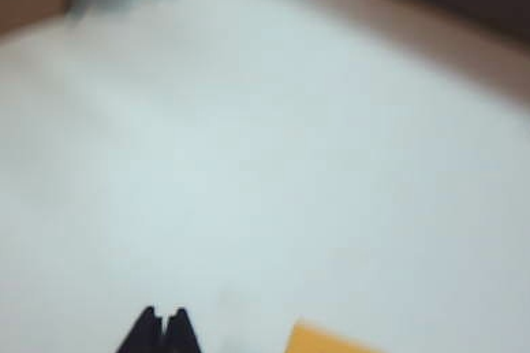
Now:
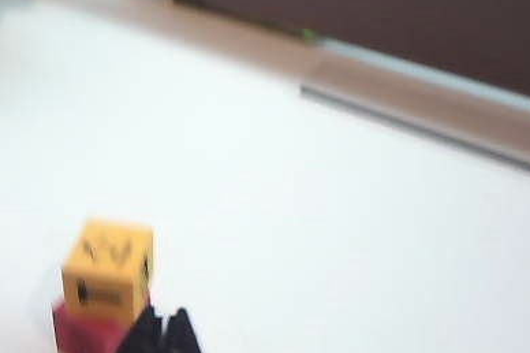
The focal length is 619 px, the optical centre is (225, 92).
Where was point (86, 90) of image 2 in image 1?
[273, 90]
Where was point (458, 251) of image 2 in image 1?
out of view
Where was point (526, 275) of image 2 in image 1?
out of view
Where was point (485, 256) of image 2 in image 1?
out of view
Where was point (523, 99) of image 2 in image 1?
out of view
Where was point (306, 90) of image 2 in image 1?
out of view
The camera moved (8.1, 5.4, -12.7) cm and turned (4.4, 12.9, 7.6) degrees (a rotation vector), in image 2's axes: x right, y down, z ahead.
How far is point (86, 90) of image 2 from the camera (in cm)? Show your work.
Match in image 1: (273, 90)
Lens distortion: small
Without the rotation = (273, 90) rotated by (-4.4, -12.9, -7.6) degrees = (136, 141)
Parallax in y = 141 - 90 = 51 px
Pixels from centre = 141 - 92 = 49 px
Depth = (focal length * move down - pixels from centre * move ahead) / parallax = (619 * 5.4 - 49 * (-12.7)) / 51 = (3342.6 - (-622.3)) / 51 = 3964.9 / 51 = 77.7 cm
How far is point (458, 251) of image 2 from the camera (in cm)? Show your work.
Match in image 1: out of view, so can't triangulate
Depth by eye: about 57.3 cm
